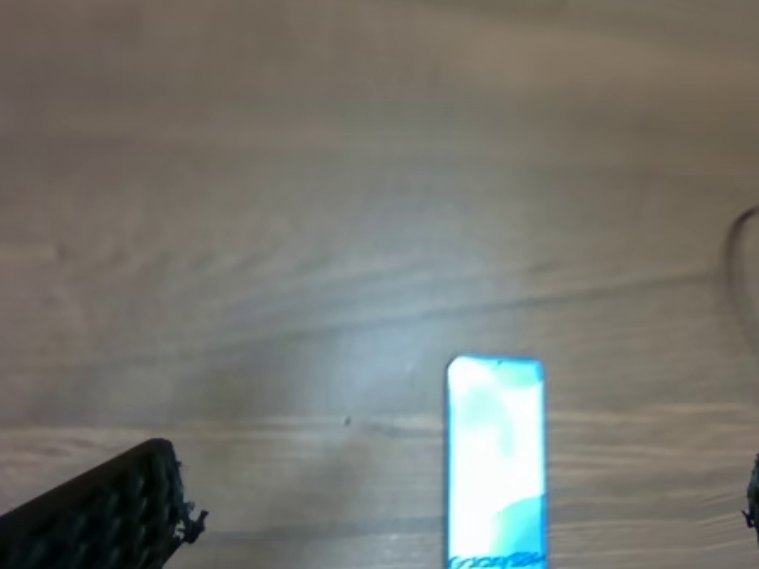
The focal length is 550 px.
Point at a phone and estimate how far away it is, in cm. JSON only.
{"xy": [494, 428], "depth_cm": 43.4}
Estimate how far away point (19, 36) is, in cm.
42.4
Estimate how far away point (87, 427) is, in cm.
37.1
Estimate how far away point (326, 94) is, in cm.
47.8
